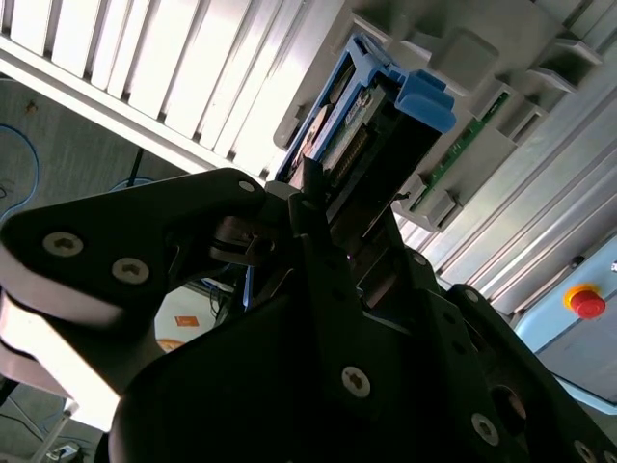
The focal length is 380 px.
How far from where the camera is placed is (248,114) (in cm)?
38.2

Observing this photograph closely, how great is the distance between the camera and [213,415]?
0.058 meters

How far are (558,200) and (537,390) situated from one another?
374 millimetres

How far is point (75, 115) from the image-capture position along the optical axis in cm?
124.2

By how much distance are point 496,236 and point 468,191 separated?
73 millimetres

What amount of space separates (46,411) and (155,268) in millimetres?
2574

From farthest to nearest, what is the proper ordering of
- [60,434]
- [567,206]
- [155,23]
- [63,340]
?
[60,434], [567,206], [155,23], [63,340]

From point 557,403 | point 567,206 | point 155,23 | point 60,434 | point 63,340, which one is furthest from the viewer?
point 60,434

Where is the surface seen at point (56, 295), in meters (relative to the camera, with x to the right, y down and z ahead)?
(-0.044, 0.012, 0.066)

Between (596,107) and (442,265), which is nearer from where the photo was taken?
(596,107)

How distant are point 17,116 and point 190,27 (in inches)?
50.21

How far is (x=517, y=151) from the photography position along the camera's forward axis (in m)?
0.376

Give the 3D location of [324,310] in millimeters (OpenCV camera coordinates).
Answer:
(4, 17, 80)

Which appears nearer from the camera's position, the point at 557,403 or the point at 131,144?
the point at 557,403

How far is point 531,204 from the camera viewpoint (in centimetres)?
40.3

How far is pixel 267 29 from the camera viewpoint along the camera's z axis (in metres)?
0.341

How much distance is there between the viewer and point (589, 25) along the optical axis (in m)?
0.318

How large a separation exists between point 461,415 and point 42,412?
2625 millimetres

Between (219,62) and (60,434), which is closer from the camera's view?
(219,62)

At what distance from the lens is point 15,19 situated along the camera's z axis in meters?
0.354

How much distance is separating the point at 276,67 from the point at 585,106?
0.951 feet

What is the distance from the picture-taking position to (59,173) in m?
1.363

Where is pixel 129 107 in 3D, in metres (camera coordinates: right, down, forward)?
(-0.182, -0.124, 0.387)
